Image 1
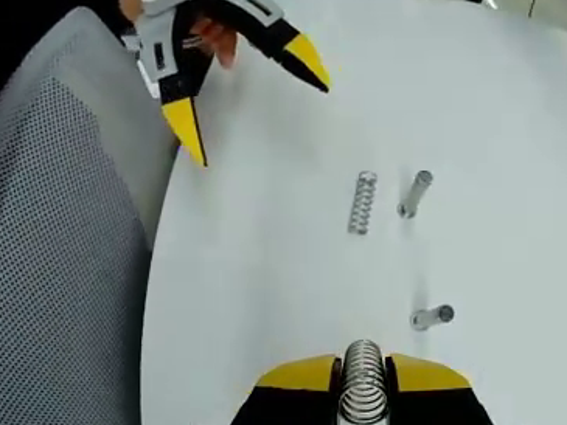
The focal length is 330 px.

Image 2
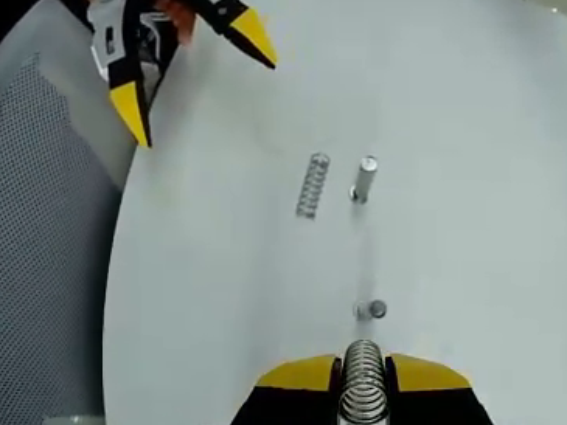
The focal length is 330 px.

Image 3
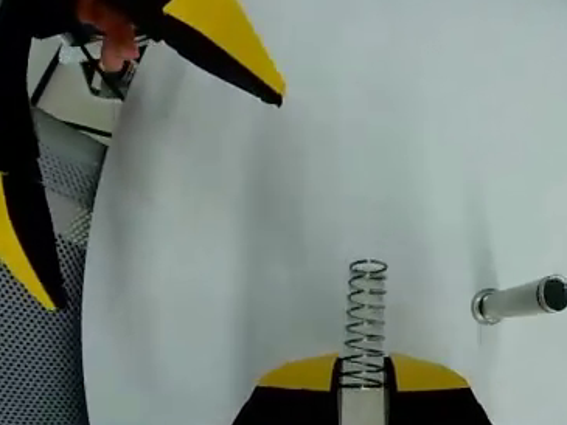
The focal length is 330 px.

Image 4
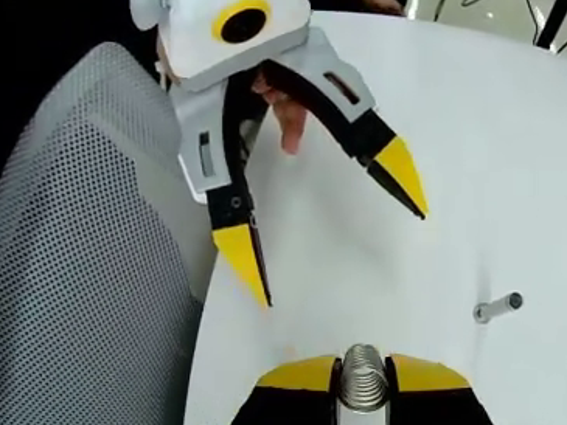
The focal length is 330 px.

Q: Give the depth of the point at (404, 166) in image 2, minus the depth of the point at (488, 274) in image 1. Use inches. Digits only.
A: 1.5
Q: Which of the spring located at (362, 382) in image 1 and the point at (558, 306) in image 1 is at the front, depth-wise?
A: spring located at (362, 382) in image 1
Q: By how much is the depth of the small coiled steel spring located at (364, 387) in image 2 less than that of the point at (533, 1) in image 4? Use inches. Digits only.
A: 51.9
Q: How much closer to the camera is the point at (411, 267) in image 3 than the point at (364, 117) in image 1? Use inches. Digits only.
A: 6.8
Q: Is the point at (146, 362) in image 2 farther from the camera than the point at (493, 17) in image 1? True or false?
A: False.
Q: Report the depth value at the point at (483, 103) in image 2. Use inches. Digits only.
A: 11.1
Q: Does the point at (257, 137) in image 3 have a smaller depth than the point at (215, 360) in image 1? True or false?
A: True.
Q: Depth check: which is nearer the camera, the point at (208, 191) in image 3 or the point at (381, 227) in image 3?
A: point at (381, 227) in image 3
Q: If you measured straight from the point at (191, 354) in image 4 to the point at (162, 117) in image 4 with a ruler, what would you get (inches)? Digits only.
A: 8.1
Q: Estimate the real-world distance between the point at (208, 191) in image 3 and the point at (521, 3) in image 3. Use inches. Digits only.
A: 11.1
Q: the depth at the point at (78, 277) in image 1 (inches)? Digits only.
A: 9.1
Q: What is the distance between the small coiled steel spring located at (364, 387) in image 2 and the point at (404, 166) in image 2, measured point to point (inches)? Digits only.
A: 8.4
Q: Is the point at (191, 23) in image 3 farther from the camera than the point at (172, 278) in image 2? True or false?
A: False.
